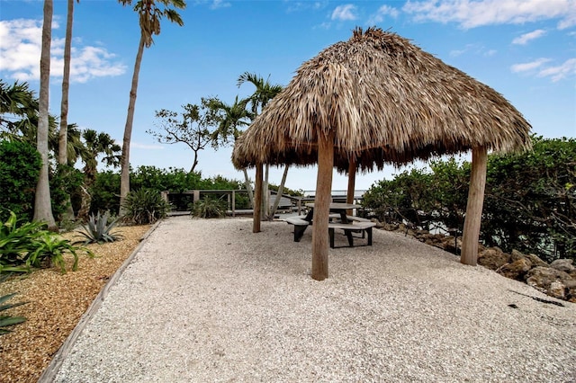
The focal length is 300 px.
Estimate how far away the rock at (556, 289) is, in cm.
417.6
